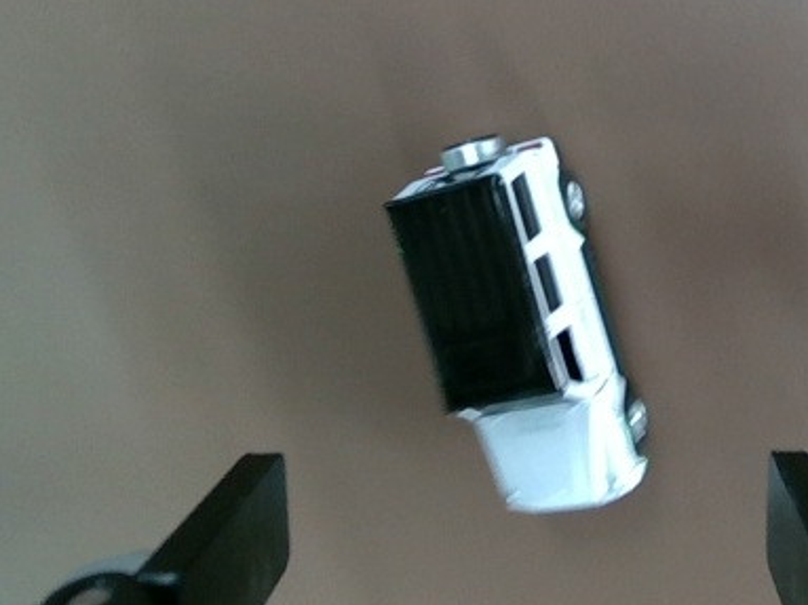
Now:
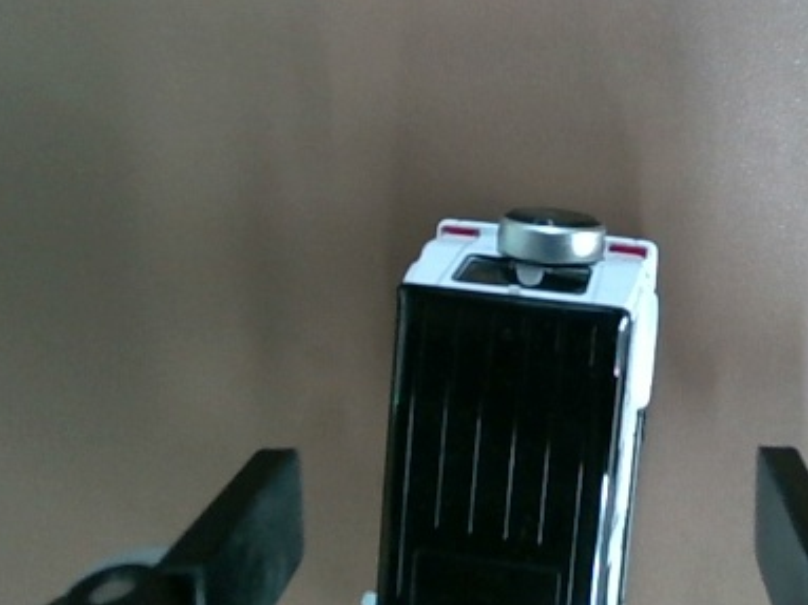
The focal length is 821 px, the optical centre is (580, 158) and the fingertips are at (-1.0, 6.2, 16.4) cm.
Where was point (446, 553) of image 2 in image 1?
[460, 345]
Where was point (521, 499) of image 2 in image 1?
[484, 300]
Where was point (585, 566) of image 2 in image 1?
[531, 327]
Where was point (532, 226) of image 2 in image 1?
[458, 148]
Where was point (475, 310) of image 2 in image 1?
[420, 204]
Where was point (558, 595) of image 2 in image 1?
[522, 349]
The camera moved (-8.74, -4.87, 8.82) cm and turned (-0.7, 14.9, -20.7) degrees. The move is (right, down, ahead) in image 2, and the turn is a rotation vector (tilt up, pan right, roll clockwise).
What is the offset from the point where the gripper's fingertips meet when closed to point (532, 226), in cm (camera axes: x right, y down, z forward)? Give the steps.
Match in image 1: (458, 148)
Lens distortion: small
Corrected for the turn = (458, 148) rotated by (0.7, -14.9, 20.7) degrees = (245, 51)
Disparity in x = 245 − 532 = -287 px
Pixels from centre = 245 − 580 = -335 px
Depth = (focal length × move right − pixels from centre × move ahead) ÷ disparity = (821 × (-8.74) − (-335) × 8.82) ÷ (-287) = (-7175.54 − (-2954.7)) ÷ (-287) = -4220.84 ÷ (-287) = 14.7 cm
Right of the camera = (x − centre x) × depth ÷ focal length = (532 − 580) × 14.7 ÷ 821 = -0.9 cm
Down from the camera = (y − centre y) × depth ÷ focal length = (226 − 158) × 14.7 ÷ 821 = 1.2 cm
From the fingertips = (right, down, depth) − fingertips = (-0.9, 1.2, 14.7) − (-1.0, 6.2, 16.4) = (0.1, -5.0, -1.7) cm
Is that point where the fingertips would close? no
